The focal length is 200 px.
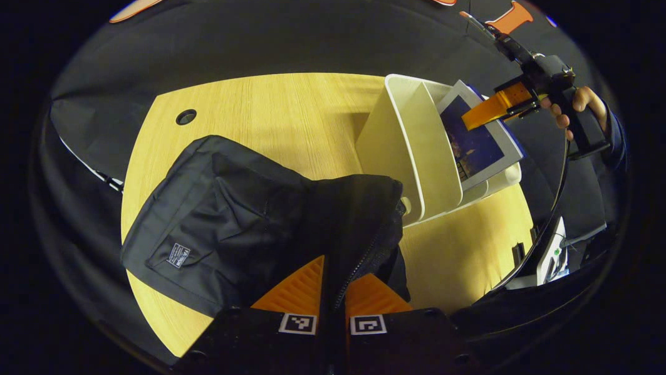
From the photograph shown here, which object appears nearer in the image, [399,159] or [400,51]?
[399,159]

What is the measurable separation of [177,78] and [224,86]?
0.521 ft

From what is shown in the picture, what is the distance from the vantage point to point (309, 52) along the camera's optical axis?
41.9 centimetres

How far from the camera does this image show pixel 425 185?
33.3cm

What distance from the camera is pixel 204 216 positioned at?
0.27m

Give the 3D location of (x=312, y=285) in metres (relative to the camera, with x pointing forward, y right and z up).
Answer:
(0.102, -0.011, -0.064)

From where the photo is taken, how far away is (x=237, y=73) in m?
0.43

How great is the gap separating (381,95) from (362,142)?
12.8 centimetres

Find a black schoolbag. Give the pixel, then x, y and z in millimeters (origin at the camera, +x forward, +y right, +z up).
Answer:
(223, 216), at (279, -172, -53)

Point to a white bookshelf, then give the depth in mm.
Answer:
[423,160], 330 mm

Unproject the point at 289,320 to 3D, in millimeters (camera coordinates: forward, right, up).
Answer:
(65, -18, -63)

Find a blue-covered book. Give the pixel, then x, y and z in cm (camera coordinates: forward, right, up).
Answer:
(480, 147), at (24.8, 23.3, 6.9)

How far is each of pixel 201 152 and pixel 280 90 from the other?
0.30 m

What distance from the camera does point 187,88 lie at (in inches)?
16.27

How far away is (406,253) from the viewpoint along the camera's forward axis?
0.36 m

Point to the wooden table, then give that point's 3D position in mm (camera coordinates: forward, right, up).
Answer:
(279, 116), at (427, -123, 185)

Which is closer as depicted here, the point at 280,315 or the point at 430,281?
the point at 280,315

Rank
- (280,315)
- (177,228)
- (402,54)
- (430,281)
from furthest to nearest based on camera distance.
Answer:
(402,54) > (430,281) > (177,228) > (280,315)

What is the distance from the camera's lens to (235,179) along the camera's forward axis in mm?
294

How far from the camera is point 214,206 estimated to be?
0.913 ft

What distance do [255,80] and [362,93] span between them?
310 millimetres
